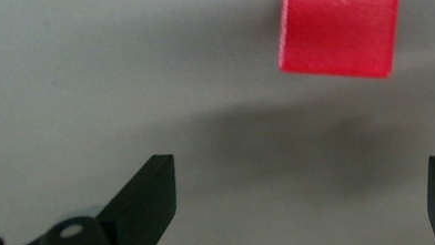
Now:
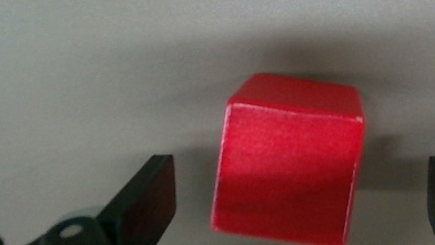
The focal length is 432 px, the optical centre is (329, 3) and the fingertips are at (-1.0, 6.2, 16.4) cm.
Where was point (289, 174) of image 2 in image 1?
[341, 20]
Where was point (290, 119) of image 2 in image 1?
out of view
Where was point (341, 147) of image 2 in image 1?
out of view
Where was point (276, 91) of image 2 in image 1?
out of view
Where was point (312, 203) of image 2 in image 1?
[361, 43]
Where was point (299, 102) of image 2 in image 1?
out of view
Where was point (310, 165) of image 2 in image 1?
[357, 11]
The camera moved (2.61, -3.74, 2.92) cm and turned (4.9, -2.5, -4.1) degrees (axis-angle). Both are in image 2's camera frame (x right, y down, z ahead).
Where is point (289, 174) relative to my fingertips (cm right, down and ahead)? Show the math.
Match in image 1: (341, 20)
Lens distortion: small
With the camera's turn undone = (341, 20) rotated by (-4.9, 2.5, 4.1) degrees = (357, 59)
Parallax in y = 59 - 174 = -115 px
Pixels from centre = 59 - 3 = 56 px
Depth = (focal length * move down - pixels from centre * move ahead) / parallax = (432 * (-3.74) - 56 * 2.92) / (-115) = (-1615.68 - 163.52) / (-115) = -1779.2 / (-115) = 15.5 cm
Right of the camera = (x - centre x) * depth / focal length = (289 - 329) * 15.5 / 432 = -1.4 cm
Down from the camera = (y - centre y) * depth / focal length = (174 - 3) * 15.5 / 432 = 6.1 cm
From the fingertips = (right, down, depth) - fingertips = (-1.4, 6.1, 15.5) - (-1.0, 6.2, 16.4) = (-0.4, -0.1, -0.9) cm
Would closing now pinch that exact spot? yes
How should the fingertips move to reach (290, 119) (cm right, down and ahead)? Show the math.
Match in image 1: out of view, so can't triangulate
Depth by eye: about 15.2 cm
Right of the camera = (x - centre x) * depth / focal length = (290 - 329) * 15.2 / 432 = -1.4 cm
Down from the camera = (y - centre y) * depth / focal length = (119 - 3) * 15.2 / 432 = 4.1 cm
From the fingertips = (right, down, depth) - fingertips = (-1.4, 4.1, 15.2) - (-1.0, 6.2, 16.4) = (-0.4, -2.1, -1.2) cm
Would closing now pinch that exact spot? no
